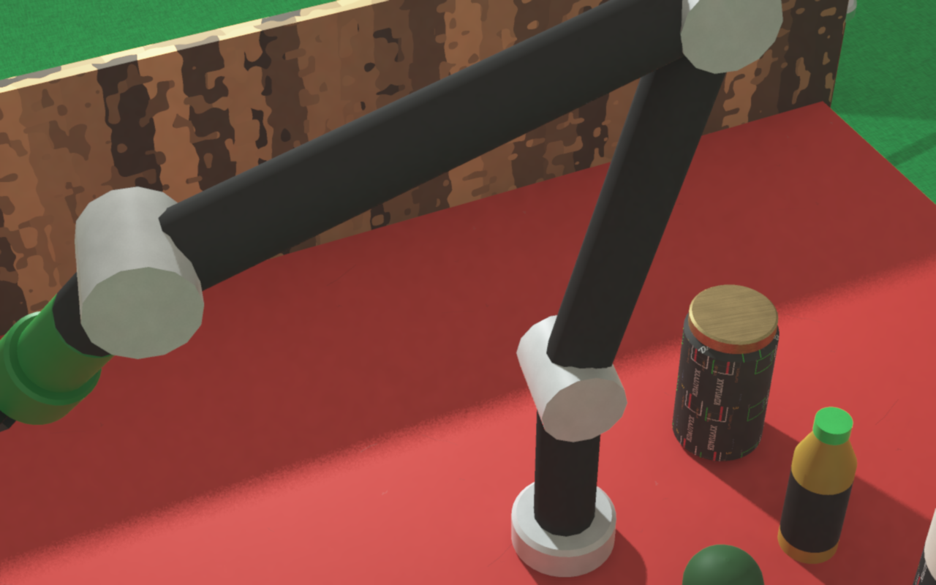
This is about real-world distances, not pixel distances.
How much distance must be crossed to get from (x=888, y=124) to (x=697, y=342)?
6.894 ft

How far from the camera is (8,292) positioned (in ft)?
4.903

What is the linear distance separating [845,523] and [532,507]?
10.96 inches

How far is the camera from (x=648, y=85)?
3.329 ft

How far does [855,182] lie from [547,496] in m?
0.644

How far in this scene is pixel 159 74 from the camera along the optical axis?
1413 mm

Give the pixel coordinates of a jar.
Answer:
[725,372]

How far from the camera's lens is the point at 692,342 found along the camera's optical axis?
1316 mm

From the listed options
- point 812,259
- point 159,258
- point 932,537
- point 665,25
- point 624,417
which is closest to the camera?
point 159,258

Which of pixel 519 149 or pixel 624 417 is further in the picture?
pixel 519 149

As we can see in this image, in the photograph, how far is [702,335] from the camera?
1301 millimetres

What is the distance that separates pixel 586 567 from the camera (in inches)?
50.63

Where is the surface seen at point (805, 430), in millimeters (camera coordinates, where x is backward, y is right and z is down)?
(-1418, 315, 129)

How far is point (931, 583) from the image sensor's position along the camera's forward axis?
1103 mm

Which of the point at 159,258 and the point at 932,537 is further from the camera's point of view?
the point at 932,537

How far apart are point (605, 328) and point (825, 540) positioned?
31.2 cm

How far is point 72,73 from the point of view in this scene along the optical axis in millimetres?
1378

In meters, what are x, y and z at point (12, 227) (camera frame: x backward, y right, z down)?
(-1.450, -0.435, -0.062)
